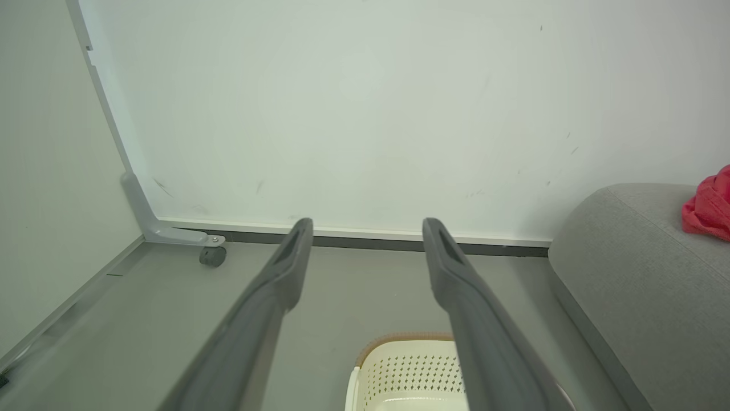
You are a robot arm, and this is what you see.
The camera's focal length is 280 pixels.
Is the surface at x=228, y=113 farther from the camera than the surface at x=432, y=205? (Y/N) N
The surface at x=471, y=34 is less than 8.9 inches from camera, true? (Y/N) N
Report the depth value at the surface at x=195, y=341. 21.9 inches
